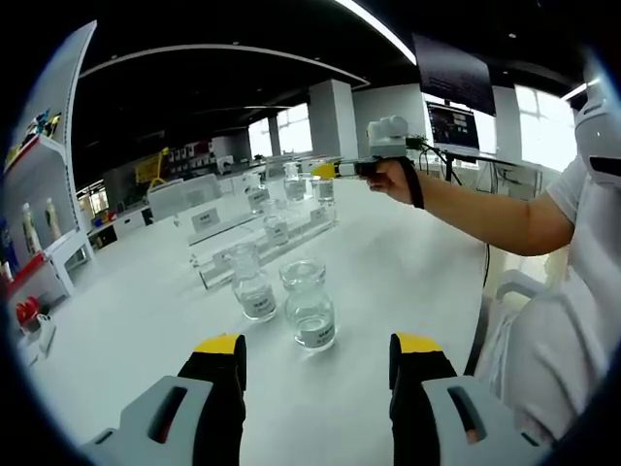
The point at (x=209, y=270) and the point at (x=251, y=146): which is further from the camera?
A: the point at (x=209, y=270)
B: the point at (x=251, y=146)
Answer:
B
How far is the white table at (x=408, y=262) from where the picture was taken?
A: 82.7 cm
B: 50.6 cm
C: 31.0 cm
D: 19.0 cm
Answer:
C
Range to the point at (x=211, y=277)?
A: 30.4 cm
B: 224.4 cm
C: 115.3 cm
D: 59.2 cm
Answer:
A
Let me know the depth of the point at (x=460, y=341).
A: 15.8 cm
B: 70.4 cm
C: 42.8 cm
D: 26.0 cm
Answer:
A
